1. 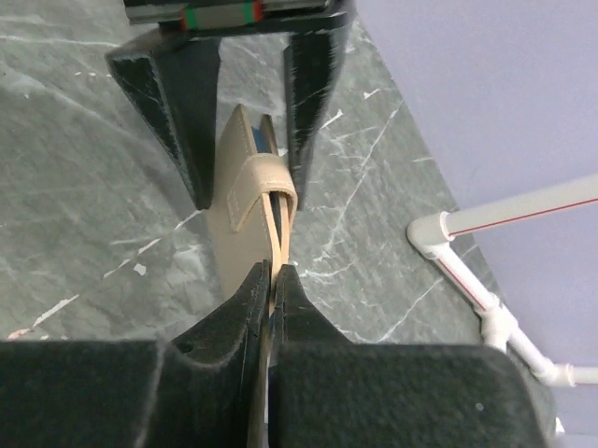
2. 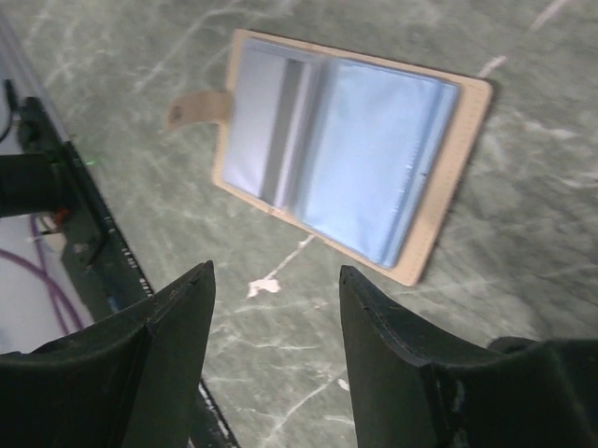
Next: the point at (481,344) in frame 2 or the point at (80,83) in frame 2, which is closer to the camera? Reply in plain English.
The point at (481,344) in frame 2, I think.
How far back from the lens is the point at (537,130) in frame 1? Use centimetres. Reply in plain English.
It's 50.0 centimetres away.
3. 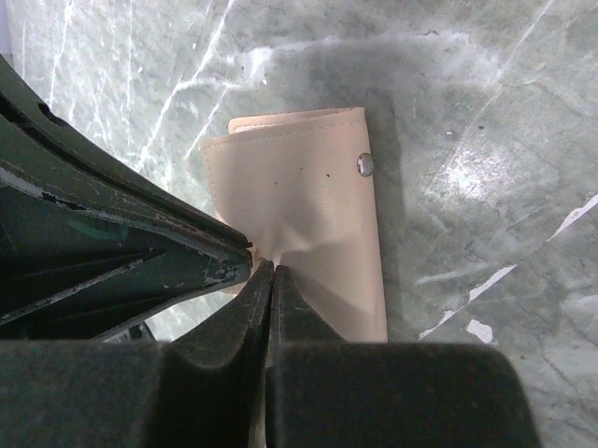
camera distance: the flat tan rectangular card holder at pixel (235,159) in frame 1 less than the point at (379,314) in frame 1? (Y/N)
Y.
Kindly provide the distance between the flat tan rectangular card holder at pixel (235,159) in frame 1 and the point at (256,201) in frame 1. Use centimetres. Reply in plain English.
About 3.6 centimetres apart.
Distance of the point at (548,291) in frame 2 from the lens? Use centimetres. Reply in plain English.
Maybe 18.0 centimetres.
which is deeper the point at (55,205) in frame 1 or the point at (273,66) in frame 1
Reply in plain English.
That would be the point at (273,66) in frame 1.
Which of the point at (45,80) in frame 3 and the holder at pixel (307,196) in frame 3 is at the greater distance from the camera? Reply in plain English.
The point at (45,80) in frame 3 is more distant.
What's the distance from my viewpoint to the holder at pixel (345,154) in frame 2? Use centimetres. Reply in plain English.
Roughly 21.9 centimetres from the viewpoint.
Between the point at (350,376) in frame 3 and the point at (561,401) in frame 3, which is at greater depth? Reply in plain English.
The more distant is the point at (561,401) in frame 3.
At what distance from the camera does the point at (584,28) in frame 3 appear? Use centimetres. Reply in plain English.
8.2 centimetres.
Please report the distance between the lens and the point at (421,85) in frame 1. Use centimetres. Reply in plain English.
That's 54.4 centimetres.
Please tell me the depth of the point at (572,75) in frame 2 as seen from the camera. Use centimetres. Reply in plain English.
About 16.2 centimetres from the camera.
